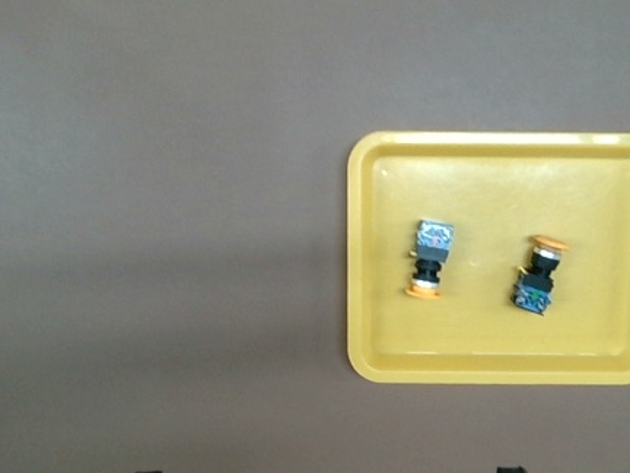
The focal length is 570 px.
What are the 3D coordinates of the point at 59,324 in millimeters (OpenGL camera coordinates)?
(-288, -101, -659)

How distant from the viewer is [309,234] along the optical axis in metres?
0.617

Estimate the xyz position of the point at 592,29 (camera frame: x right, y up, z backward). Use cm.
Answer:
(28.2, 21.0, -56.1)

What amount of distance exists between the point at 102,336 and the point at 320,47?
0.398 m

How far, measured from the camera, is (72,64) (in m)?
0.626

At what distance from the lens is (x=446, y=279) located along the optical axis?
60.6 centimetres

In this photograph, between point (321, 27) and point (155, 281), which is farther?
point (155, 281)

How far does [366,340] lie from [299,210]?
158mm

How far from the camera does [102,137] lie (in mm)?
630

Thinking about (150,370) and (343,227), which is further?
(150,370)

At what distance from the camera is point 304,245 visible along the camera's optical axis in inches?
24.36

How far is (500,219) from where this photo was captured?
0.593m

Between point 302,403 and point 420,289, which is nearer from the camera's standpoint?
point 420,289

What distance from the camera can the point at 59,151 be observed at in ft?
2.091

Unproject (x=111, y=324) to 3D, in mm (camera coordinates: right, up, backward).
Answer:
(-228, -100, -652)

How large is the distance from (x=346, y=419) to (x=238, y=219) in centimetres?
25.6

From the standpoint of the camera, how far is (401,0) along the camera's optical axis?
580 millimetres

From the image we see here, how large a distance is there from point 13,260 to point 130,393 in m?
0.196

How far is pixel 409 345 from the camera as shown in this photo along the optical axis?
2.029 ft

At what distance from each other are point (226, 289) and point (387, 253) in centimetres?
18.2

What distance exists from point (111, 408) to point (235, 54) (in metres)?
0.419
